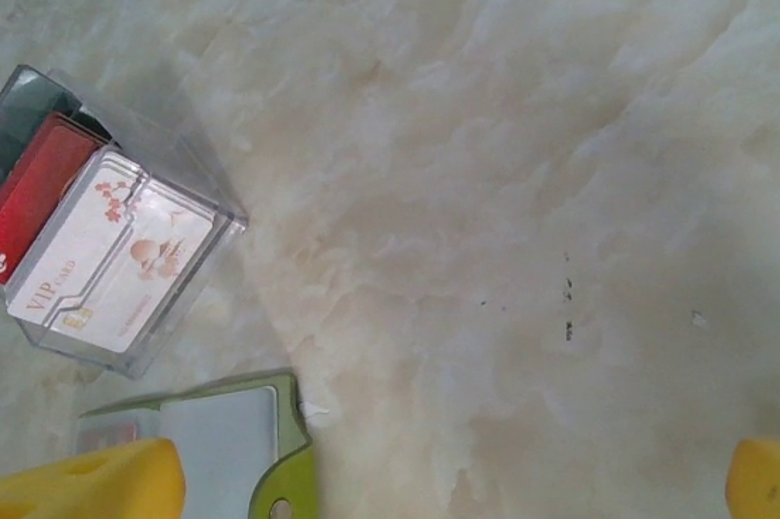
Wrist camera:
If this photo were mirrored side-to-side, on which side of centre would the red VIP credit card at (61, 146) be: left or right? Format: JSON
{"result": "right"}
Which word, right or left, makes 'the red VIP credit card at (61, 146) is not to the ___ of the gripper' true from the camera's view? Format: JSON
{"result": "right"}
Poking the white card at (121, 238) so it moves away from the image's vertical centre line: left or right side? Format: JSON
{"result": "right"}
